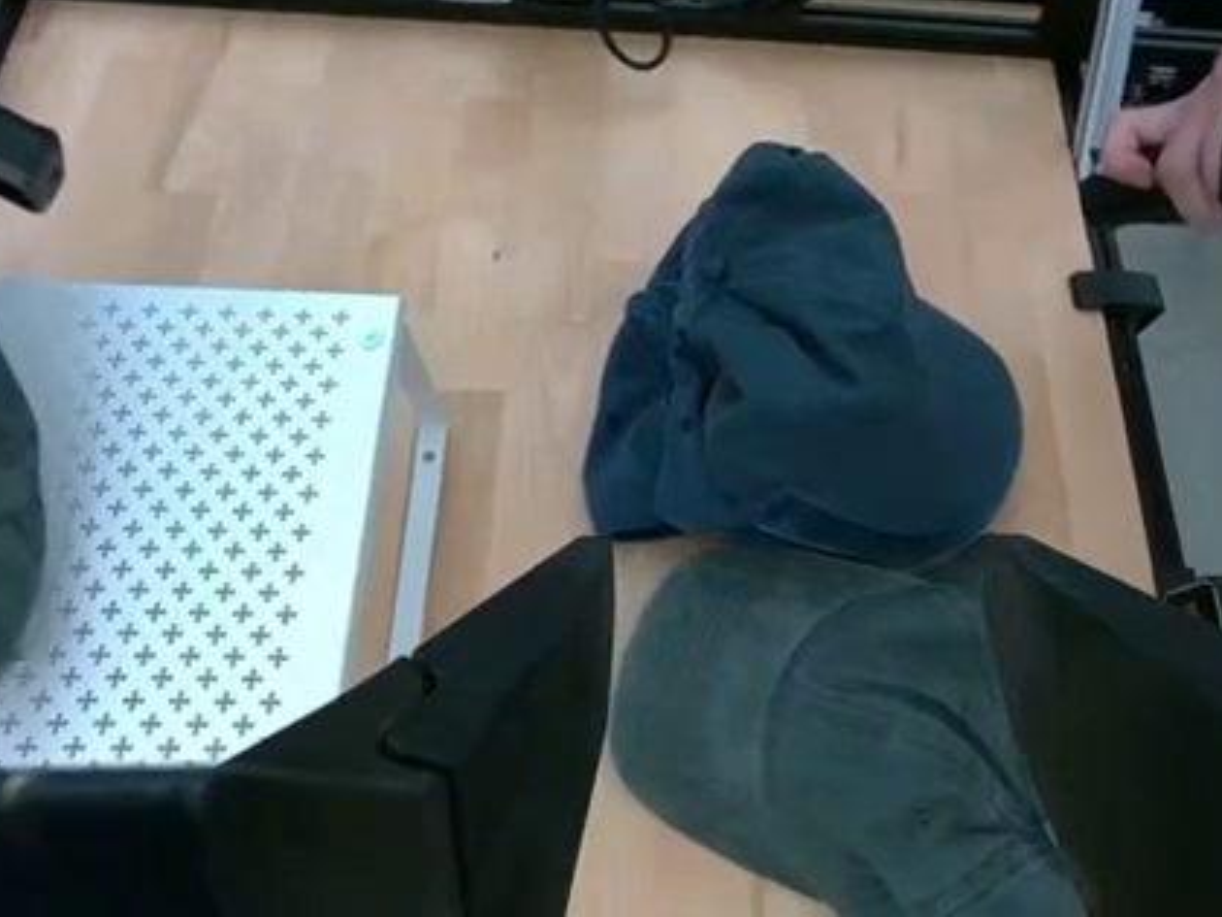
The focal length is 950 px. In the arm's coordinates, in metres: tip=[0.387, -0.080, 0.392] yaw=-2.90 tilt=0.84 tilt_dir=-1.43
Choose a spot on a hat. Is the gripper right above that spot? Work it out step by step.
Hat: pixel (807, 426)
Going straight down, the gripper lands at: (644, 819)
Offset right in the picture ≈ 0.064 m
Offset up in the picture ≈ 0.157 m
Picture right, in the arm's axes = (cos(yaw), sin(yaw)) = (cos(-2.90), sin(-2.90)) = (-0.971, -0.239)
Picture up, in the arm's axes = (-sin(yaw), cos(yaw)) = (0.239, -0.971)
Move = offset right × picture right + offset up × picture up = 0.064 × (-0.971, -0.239) + 0.157 × (0.239, -0.971) = (-0.025, -0.168) m
New position = tip + move = (0.387, -0.080) + (-0.025, -0.168) = (0.362, -0.248) m
Length of the move = √((-0.025)² + (-0.168)²) = 0.170 m
Lined up (within 0.02 m)? 0.170 ≥ 0.02, so no
